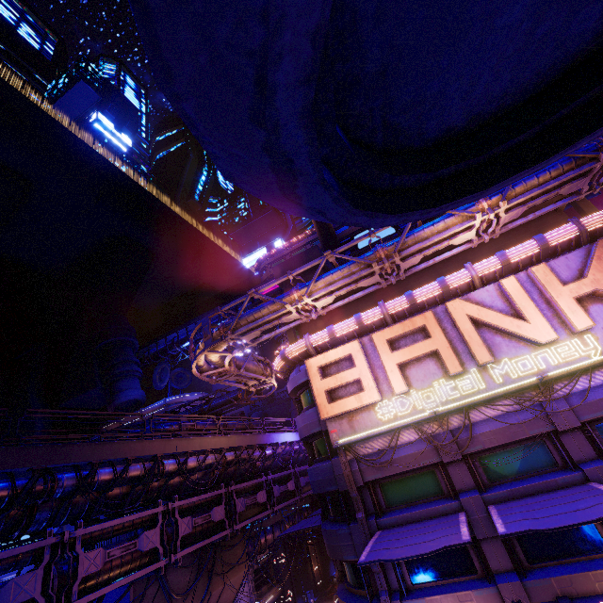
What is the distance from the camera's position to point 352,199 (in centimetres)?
143

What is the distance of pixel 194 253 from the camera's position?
7756cm

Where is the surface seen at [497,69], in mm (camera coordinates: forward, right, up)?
(1350, 875, 1040)

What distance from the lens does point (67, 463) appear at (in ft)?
35.6

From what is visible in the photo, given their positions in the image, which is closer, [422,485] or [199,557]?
[422,485]

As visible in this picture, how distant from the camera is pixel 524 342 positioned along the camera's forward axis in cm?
1387

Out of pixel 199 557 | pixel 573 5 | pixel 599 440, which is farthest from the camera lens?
pixel 199 557

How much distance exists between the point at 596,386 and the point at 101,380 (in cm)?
6245

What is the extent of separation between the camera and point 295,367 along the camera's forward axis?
20.2 metres

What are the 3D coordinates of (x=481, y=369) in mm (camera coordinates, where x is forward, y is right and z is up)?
(14195, 8495, -3216)

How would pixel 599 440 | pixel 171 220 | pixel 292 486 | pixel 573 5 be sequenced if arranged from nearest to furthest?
1. pixel 573 5
2. pixel 599 440
3. pixel 292 486
4. pixel 171 220

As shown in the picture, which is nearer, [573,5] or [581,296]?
[573,5]

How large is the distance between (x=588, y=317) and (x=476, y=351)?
4.49 metres

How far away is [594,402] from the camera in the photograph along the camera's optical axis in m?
13.0

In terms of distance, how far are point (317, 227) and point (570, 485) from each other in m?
47.8

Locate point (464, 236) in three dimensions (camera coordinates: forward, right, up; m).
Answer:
(14.76, 8.00, 3.21)

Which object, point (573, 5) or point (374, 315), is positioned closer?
point (573, 5)

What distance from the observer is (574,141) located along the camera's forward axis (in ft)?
5.35

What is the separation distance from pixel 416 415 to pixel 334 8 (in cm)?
1624

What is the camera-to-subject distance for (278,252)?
65.1m

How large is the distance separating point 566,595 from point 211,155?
18.7m

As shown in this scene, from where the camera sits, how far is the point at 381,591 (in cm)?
1364

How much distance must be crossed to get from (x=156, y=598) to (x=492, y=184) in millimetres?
24186
